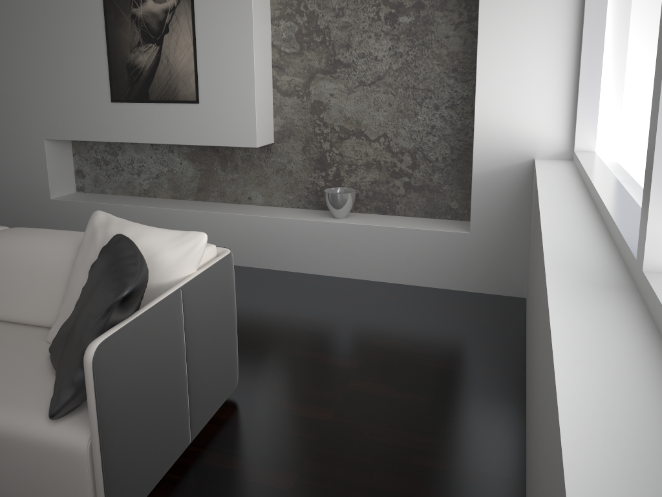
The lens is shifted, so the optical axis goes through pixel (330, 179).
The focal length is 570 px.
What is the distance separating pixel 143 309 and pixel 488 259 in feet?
7.74

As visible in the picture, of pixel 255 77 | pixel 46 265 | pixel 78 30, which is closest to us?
pixel 46 265

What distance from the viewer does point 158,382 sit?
72.7 inches

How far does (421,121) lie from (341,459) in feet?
7.54

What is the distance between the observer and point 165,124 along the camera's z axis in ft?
13.5

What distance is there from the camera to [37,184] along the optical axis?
15.1ft

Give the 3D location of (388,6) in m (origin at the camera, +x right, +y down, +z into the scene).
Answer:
(0.38, -1.14, 3.73)

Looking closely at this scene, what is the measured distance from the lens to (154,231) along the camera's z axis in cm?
217

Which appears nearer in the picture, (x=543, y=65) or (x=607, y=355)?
(x=607, y=355)

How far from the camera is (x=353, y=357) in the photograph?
2.81 m

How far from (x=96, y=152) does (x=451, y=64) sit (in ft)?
9.71

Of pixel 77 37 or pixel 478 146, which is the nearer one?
pixel 478 146

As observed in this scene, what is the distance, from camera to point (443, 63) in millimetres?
3688

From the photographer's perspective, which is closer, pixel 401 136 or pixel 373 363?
pixel 373 363

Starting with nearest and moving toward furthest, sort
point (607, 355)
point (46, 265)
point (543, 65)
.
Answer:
point (607, 355), point (46, 265), point (543, 65)

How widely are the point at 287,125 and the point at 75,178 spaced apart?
2015 millimetres

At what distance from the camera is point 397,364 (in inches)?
108

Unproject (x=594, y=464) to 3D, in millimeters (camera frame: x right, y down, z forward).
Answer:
(355, 383, 767)

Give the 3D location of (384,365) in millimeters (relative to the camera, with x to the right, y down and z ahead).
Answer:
(259, 890, 2728)

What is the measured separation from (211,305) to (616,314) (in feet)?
4.75

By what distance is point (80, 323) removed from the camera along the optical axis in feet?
5.98

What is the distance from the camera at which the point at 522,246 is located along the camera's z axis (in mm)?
3467

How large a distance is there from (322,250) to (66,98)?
230 cm
